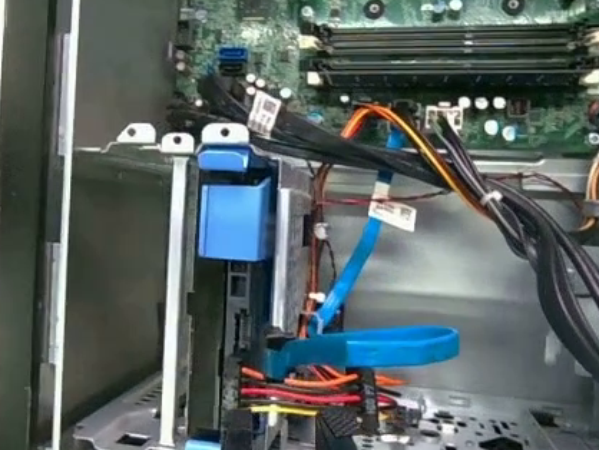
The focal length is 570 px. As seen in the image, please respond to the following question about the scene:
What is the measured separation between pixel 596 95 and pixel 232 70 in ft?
0.662

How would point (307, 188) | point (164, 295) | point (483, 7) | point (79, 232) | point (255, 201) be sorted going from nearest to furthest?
1. point (255, 201)
2. point (79, 232)
3. point (307, 188)
4. point (483, 7)
5. point (164, 295)

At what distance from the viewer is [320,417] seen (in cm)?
15.5

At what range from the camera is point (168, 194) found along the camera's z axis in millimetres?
358

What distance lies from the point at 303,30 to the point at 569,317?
7.92 inches

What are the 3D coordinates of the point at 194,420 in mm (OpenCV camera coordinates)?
(-39, 73, 209)

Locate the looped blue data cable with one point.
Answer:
(370,346)

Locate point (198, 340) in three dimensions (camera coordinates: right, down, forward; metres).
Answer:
(-0.038, 0.043, 0.209)

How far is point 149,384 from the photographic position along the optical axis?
28.6 cm

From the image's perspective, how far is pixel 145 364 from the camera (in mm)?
324

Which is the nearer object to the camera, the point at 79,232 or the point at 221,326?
the point at 221,326

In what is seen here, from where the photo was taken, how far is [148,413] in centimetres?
24.6

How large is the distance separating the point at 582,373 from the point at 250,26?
0.847 ft

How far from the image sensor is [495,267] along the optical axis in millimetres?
342

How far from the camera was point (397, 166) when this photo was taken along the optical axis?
0.914ft

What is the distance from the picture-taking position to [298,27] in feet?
1.112

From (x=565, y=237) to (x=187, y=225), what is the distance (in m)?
0.163

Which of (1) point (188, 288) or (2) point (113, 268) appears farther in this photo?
(2) point (113, 268)
